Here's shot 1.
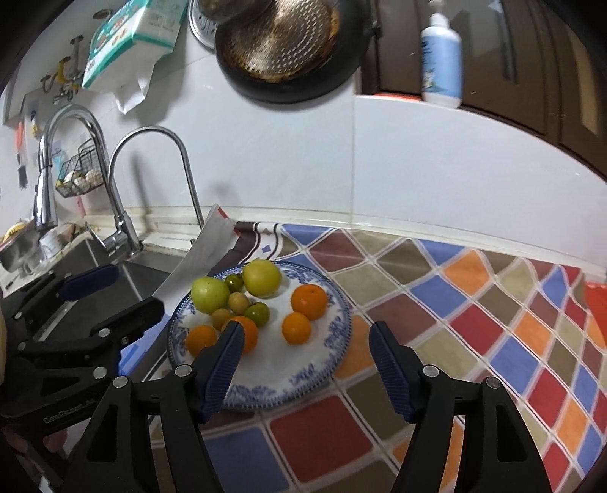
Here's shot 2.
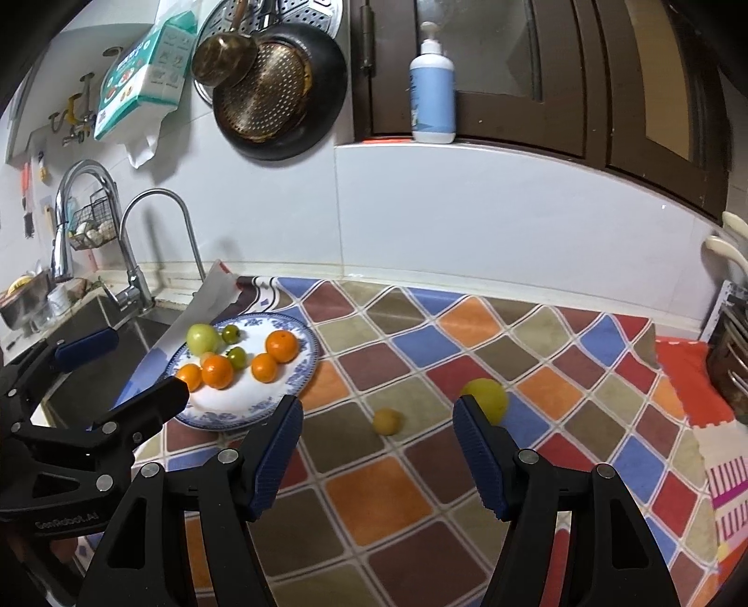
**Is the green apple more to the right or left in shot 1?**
left

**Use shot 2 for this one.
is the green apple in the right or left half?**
left

